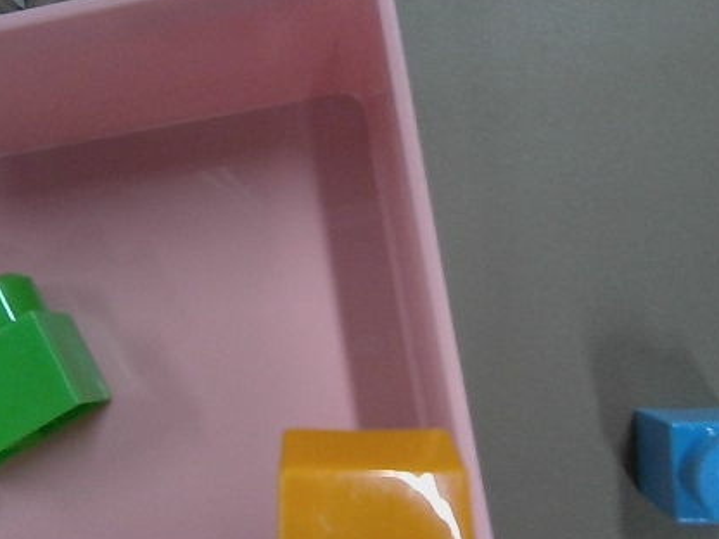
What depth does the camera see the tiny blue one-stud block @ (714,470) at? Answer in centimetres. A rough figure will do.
Roughly 26 cm from the viewpoint.

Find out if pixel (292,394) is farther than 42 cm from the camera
no

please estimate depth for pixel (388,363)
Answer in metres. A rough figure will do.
I'd say 0.30 m.

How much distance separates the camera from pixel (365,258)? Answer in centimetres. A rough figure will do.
It's roughly 30 cm from the lens.

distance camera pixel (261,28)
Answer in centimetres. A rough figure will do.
It's about 23 cm away.

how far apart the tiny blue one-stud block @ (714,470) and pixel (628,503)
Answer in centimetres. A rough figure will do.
They're about 4 cm apart.

